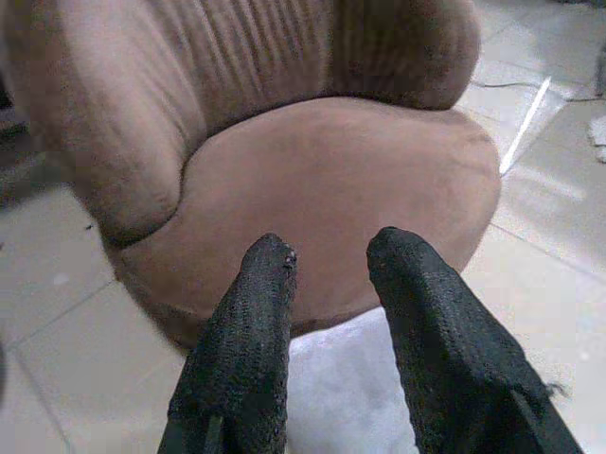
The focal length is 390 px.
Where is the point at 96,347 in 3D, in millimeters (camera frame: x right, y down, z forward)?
(-487, 278, 903)

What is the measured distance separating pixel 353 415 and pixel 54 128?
0.525 metres

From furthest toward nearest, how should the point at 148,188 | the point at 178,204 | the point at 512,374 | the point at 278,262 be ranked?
the point at 178,204
the point at 148,188
the point at 278,262
the point at 512,374

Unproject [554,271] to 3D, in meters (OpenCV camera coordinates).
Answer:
(0.663, 0.115, 1.026)

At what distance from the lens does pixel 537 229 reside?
1125 mm

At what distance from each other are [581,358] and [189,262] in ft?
2.886

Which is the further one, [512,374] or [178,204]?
[178,204]

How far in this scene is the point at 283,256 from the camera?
9.4 centimetres

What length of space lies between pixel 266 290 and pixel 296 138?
716mm

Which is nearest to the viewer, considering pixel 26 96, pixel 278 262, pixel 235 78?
pixel 278 262

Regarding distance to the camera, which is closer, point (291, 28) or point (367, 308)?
point (367, 308)

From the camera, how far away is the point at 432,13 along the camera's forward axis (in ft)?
2.510

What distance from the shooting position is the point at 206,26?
71.4cm

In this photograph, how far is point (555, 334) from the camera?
0.909 metres

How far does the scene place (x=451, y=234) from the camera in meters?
0.628

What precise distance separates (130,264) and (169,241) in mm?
74

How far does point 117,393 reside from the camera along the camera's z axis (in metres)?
0.836

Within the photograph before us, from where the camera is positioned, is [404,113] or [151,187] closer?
[151,187]

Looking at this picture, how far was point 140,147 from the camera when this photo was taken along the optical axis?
554mm

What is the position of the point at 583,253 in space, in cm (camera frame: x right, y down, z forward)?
(76.9, 6.9, 106.4)

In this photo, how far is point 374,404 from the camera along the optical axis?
0.503 metres

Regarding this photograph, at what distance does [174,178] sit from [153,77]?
6.59 inches

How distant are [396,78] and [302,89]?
8.25 inches
